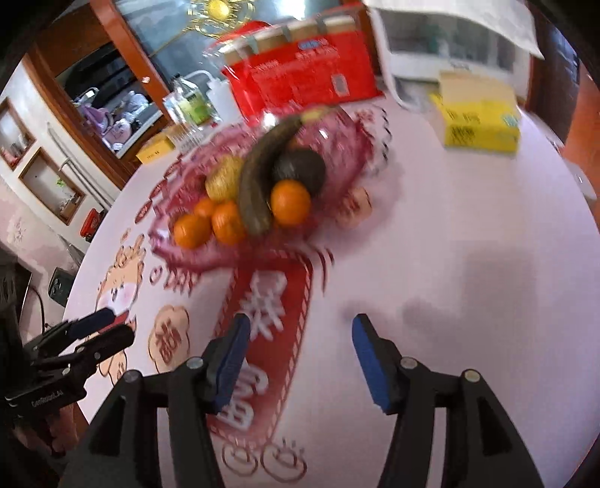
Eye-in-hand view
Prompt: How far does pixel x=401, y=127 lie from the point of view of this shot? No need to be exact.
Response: approximately 12 inches

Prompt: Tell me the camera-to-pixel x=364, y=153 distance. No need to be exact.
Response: approximately 7 inches

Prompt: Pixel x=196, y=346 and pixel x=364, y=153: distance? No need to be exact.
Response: approximately 10 inches

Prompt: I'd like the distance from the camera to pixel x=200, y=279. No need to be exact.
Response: approximately 10 inches

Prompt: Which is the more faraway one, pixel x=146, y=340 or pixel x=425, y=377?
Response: pixel x=146, y=340

